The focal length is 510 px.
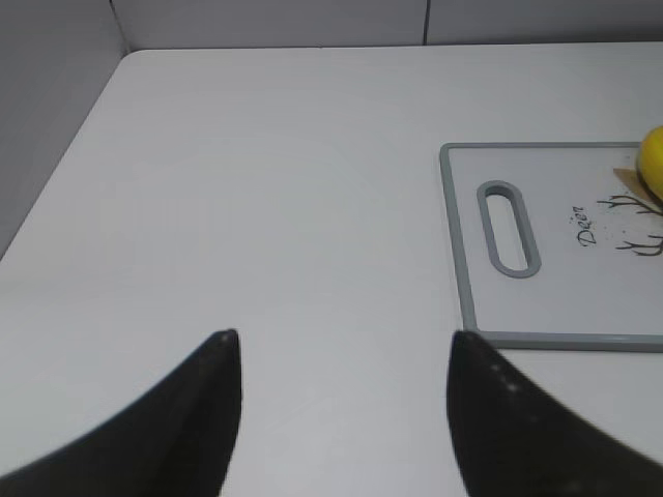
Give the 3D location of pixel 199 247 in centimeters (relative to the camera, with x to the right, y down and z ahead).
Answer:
(-12.0, 1.3, 45.0)

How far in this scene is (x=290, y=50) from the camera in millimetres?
670

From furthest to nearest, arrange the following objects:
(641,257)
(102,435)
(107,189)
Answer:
(107,189), (641,257), (102,435)

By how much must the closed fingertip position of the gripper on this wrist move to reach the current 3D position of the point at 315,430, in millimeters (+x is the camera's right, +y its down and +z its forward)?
(-15, 99, 220)

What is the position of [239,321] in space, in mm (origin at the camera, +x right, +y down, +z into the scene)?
(-74, 69, 398)

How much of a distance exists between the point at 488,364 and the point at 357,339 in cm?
29.1

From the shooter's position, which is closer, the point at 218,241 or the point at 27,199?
the point at 218,241

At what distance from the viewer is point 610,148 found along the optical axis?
0.51 metres

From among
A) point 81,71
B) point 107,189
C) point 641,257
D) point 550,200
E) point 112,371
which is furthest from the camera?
point 81,71

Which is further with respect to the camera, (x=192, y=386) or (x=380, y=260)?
(x=380, y=260)

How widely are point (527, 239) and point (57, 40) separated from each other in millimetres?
506

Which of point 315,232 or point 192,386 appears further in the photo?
point 315,232

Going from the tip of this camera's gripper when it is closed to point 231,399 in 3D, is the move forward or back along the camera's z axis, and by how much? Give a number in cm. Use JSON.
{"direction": "back", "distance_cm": 1.9}

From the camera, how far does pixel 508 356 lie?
1.218 feet

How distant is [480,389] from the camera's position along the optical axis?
9.0 cm

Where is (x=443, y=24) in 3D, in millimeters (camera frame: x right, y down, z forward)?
(138, -265, 650)

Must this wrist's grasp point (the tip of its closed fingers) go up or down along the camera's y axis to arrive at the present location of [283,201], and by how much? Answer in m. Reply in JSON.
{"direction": "up", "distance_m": 0.062}

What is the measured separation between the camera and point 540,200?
464 millimetres

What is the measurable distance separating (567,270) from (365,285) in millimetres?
163

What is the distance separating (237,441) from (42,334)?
35.9cm

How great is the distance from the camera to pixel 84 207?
1.608ft

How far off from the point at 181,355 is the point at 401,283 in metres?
0.18

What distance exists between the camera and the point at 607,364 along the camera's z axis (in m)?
0.36

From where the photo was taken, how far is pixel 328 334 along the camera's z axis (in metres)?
0.39

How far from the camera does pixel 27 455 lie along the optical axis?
13.28 inches

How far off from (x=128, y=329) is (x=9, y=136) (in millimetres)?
220

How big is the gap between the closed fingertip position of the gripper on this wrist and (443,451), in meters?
0.24
